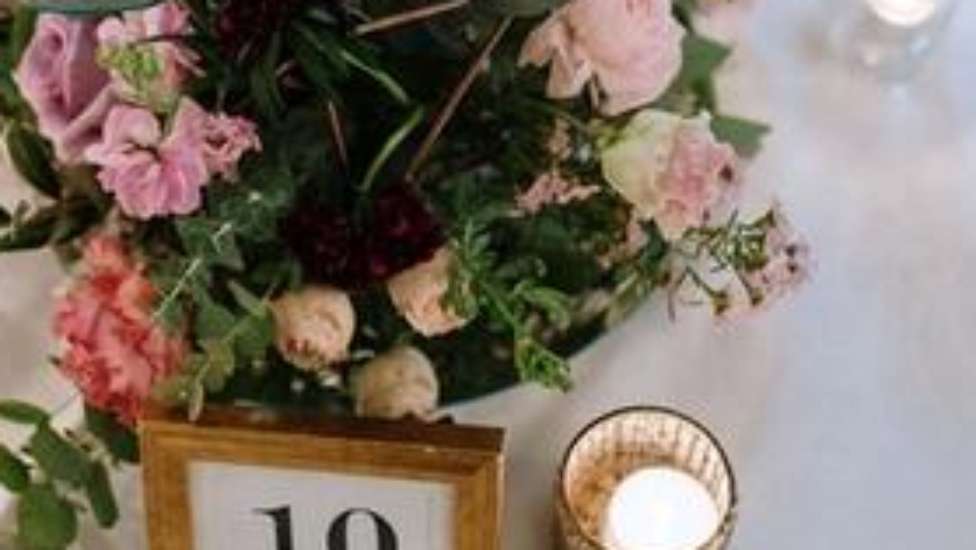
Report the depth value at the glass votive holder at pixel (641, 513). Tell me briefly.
I'd estimate 0.882 m.

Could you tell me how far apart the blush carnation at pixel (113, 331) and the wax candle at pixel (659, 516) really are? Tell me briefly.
Estimated: 0.214 m.

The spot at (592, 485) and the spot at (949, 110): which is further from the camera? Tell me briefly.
It's the spot at (949, 110).

